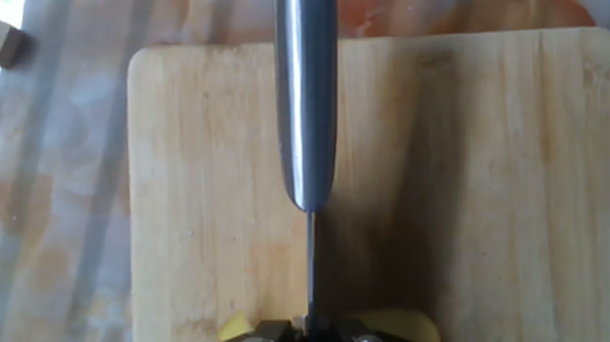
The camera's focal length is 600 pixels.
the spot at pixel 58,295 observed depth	30.0 centimeters
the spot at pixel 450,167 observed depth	28.0 centimeters
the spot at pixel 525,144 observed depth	27.9 centimeters
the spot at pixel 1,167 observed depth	30.0 centimeters
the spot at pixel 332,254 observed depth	28.0 centimeters
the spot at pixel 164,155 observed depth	27.9 centimeters
